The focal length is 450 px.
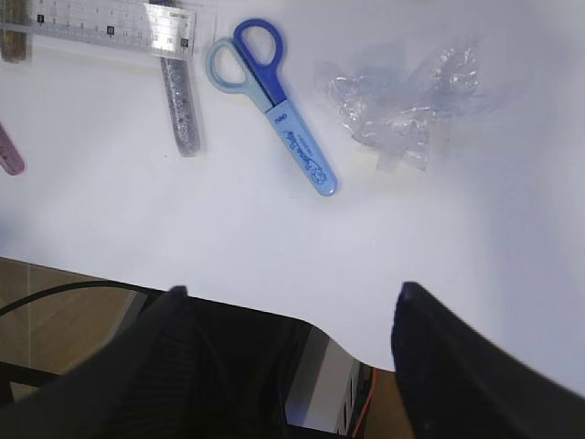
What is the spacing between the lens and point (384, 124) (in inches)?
11.27

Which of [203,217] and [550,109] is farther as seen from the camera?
[203,217]

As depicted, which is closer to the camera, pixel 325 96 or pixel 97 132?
pixel 325 96

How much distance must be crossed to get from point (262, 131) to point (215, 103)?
37 mm

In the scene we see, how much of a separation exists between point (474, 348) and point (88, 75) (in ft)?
1.032

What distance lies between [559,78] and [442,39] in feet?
0.232

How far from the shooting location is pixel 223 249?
0.328m

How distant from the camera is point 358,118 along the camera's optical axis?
0.289 m

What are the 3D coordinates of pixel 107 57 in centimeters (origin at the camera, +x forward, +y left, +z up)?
(31.1, 12.9, 10.0)

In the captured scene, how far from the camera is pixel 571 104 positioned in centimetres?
26.5

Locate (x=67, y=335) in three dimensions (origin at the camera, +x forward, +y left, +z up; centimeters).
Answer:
(141.9, 71.2, -41.8)

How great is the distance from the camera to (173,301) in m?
0.104

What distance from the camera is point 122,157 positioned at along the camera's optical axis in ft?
1.069

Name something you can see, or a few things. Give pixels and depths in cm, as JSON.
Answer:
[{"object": "blue scissors", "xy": [273, 101], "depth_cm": 29.0}]

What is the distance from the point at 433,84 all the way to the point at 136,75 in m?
0.197

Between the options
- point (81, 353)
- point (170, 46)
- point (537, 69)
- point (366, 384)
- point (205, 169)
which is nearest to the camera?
point (537, 69)

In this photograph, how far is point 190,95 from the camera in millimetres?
303

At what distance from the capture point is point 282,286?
1.069 feet
